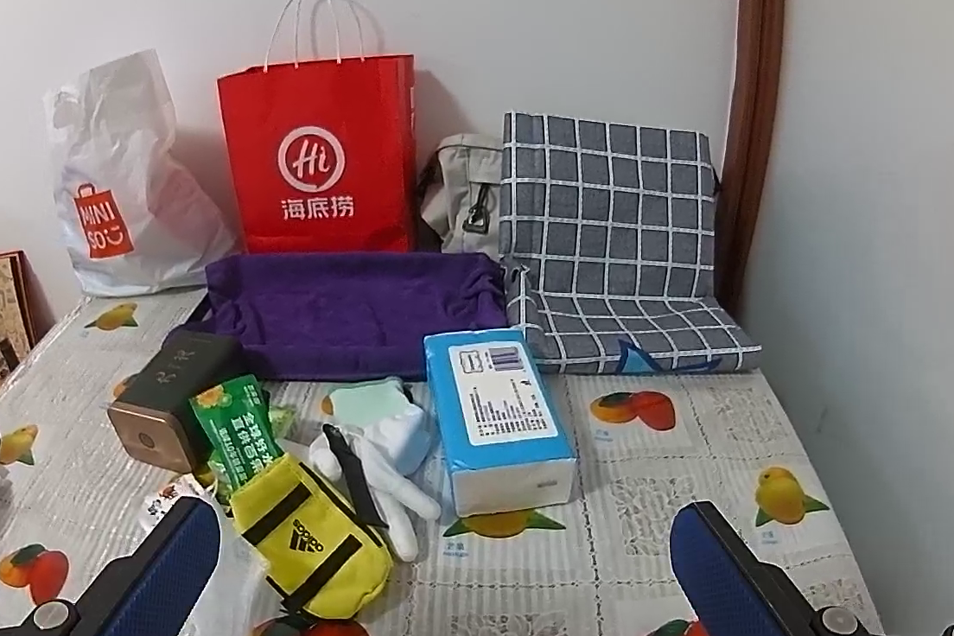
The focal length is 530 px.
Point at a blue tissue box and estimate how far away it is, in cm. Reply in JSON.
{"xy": [509, 454], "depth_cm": 35.8}
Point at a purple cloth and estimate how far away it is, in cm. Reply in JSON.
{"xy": [331, 318], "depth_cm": 59.6}
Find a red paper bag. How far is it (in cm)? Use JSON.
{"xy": [321, 143], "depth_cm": 59.8}
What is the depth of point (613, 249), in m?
0.594
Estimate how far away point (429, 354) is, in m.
0.450
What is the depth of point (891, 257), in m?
0.414
